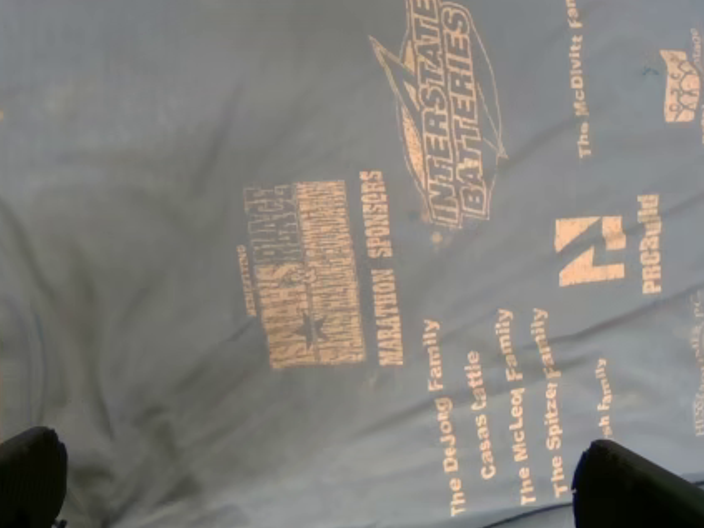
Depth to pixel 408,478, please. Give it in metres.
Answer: 0.277
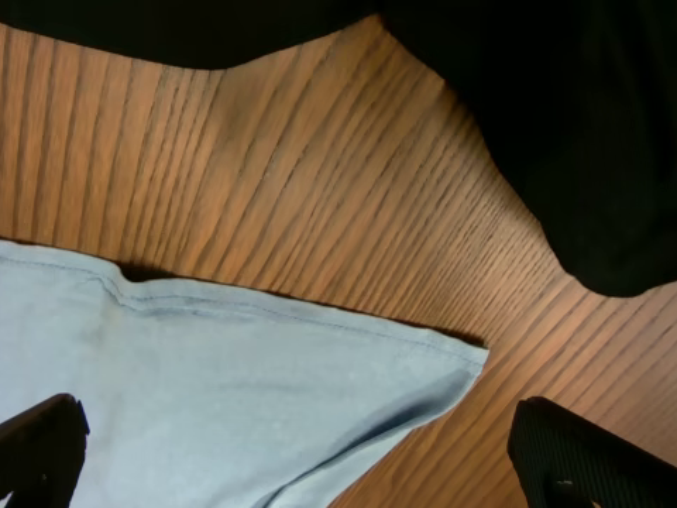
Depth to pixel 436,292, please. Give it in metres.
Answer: 0.222
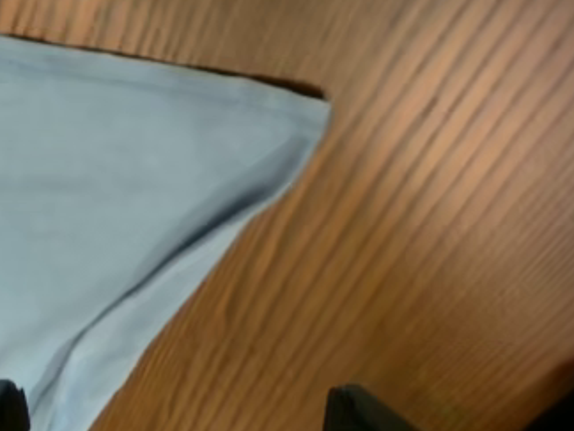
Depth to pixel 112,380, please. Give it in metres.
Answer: 0.284
